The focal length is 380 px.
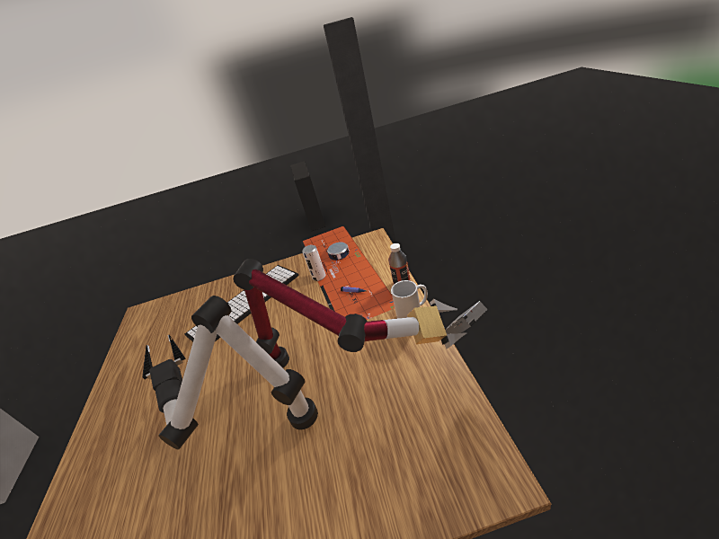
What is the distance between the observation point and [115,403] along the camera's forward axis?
113.7 centimetres

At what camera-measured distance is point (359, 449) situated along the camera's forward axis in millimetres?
860

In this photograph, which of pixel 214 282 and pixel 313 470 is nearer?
pixel 313 470

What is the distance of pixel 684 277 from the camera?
2.117 m

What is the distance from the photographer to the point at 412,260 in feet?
9.136

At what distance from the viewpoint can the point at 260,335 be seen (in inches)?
40.58

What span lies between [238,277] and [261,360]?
0.204 meters

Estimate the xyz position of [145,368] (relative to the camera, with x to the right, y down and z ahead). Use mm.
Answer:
(-559, 259, 982)

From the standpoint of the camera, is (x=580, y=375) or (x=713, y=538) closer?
(x=713, y=538)

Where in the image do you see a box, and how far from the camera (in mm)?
[466, 319], 837 mm

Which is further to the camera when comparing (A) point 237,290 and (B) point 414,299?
(A) point 237,290

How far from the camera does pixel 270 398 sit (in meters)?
1.028

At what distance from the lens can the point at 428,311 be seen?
0.844 m

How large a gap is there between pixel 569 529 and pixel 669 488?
1.319 ft

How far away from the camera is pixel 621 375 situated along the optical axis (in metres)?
1.739

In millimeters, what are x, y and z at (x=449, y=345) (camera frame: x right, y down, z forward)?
(199, 168, 831)

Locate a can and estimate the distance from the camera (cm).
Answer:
(338, 251), 148.0 cm

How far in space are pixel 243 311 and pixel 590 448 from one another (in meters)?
1.480

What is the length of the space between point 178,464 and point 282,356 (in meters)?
0.361

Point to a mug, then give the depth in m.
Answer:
(409,301), 1.074 m
